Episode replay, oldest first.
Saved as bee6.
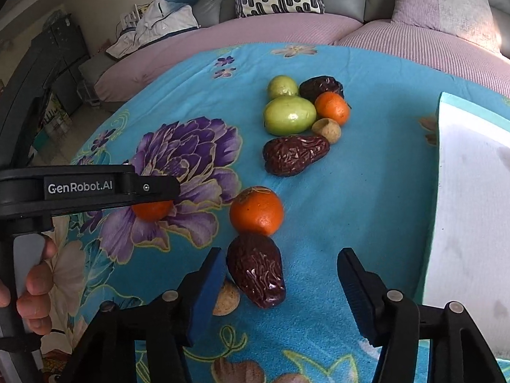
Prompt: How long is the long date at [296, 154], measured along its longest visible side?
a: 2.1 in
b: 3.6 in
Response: a: 2.1 in

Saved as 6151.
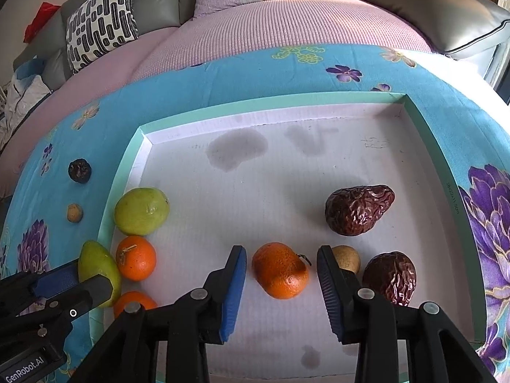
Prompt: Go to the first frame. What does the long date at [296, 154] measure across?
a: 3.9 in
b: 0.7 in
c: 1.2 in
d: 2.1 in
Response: c: 1.2 in

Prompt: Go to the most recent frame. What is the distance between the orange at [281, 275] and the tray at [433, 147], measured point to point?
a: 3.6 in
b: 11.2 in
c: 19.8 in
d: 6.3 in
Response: d: 6.3 in

